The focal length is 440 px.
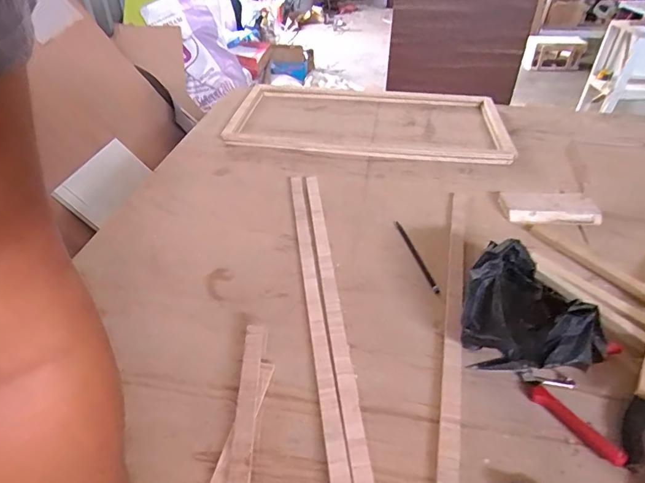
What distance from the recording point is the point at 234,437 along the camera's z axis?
45.4cm

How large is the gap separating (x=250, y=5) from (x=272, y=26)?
6.33 inches

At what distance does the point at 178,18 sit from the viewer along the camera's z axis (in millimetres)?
2010

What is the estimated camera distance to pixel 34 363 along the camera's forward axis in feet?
0.626

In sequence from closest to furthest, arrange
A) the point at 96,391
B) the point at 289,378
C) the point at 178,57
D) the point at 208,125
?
the point at 96,391
the point at 289,378
the point at 208,125
the point at 178,57

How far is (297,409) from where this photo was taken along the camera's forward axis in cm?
49.5

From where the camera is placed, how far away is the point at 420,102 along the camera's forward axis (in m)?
1.161

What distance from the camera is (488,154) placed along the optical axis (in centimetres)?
91.3

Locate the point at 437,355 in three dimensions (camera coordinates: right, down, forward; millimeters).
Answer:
(142, 142, 549)

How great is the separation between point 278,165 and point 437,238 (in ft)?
1.203

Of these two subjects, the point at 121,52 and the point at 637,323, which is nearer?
the point at 637,323

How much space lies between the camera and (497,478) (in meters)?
0.441

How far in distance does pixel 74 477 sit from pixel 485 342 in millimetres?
421

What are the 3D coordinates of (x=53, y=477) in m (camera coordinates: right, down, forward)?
(-0.130, 0.113, 0.207)

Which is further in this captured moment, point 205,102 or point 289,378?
point 205,102

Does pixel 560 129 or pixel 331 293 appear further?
pixel 560 129

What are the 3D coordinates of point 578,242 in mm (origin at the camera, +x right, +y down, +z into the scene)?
(409, 1, 711)

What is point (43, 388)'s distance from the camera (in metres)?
0.197

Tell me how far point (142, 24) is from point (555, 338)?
7.071 feet

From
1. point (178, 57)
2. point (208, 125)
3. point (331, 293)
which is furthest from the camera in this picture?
point (178, 57)

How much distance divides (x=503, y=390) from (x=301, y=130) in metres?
0.717

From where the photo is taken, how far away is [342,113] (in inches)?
43.83

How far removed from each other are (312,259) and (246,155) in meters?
0.361
